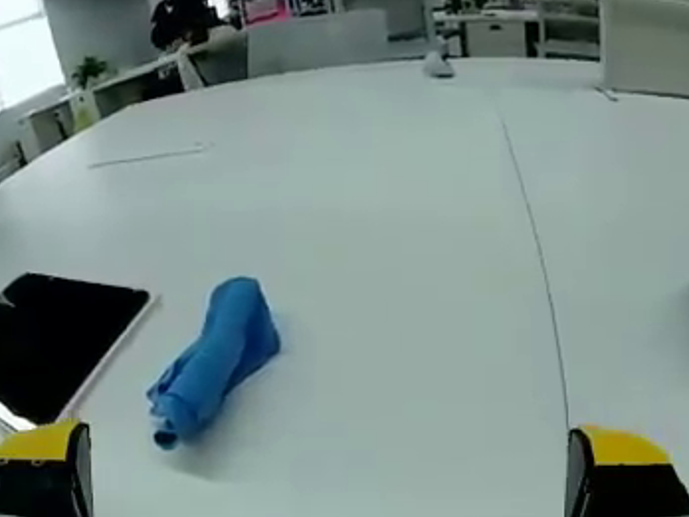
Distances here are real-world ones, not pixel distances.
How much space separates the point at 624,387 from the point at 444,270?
0.15 meters

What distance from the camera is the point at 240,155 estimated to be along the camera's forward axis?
570 mm

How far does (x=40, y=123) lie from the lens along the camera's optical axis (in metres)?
3.78

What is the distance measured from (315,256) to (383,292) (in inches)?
2.82

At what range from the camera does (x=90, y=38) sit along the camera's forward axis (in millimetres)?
4324

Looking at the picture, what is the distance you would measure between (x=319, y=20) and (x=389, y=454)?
1249 millimetres

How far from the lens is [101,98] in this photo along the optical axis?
3.48 m

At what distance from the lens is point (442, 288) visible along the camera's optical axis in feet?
0.90

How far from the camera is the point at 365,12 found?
1073 mm

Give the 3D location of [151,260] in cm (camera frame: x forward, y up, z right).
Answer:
(35.7, -0.3, -17.9)

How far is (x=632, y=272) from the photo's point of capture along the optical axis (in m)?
0.25

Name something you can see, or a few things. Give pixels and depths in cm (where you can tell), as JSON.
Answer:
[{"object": "blue cloth", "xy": [214, 355], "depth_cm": 20.8}, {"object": "mirror", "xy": [42, 341]}]

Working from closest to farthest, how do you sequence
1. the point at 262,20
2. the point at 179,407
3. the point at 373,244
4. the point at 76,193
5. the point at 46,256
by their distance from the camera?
the point at 179,407, the point at 373,244, the point at 46,256, the point at 76,193, the point at 262,20

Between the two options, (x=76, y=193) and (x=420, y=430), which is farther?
(x=76, y=193)

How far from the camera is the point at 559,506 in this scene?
0.14m

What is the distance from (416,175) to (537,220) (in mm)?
146

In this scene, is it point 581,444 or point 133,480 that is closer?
point 581,444

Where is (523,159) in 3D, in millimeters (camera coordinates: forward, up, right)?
(428, 109, 203)
